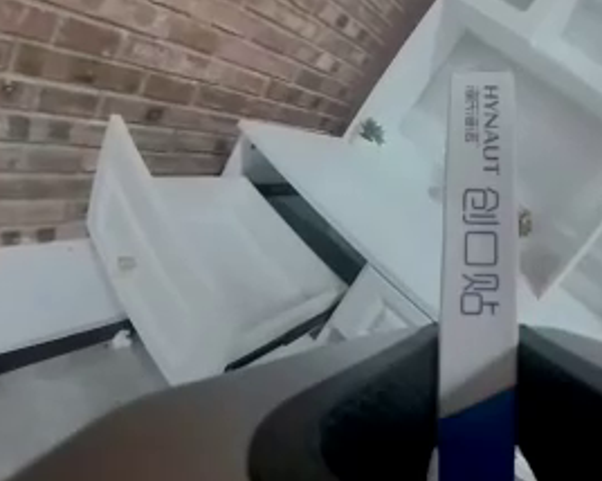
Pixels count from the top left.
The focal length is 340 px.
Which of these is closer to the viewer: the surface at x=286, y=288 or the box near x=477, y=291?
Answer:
The box near x=477, y=291
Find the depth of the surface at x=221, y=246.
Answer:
72.7 centimetres
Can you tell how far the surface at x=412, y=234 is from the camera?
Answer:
69.1 centimetres
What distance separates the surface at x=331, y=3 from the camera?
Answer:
72.8 centimetres
